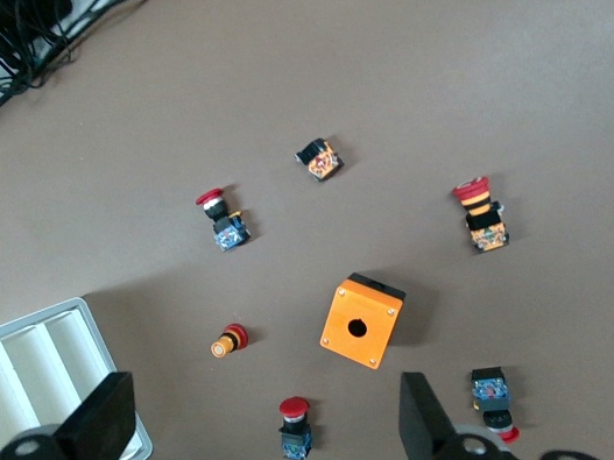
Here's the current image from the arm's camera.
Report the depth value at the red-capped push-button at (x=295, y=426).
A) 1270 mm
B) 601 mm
B)
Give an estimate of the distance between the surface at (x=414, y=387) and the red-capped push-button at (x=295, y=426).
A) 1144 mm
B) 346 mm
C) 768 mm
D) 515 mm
D)
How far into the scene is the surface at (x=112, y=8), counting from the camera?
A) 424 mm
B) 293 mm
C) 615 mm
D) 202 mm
C)
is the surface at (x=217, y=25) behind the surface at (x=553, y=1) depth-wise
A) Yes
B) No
A)
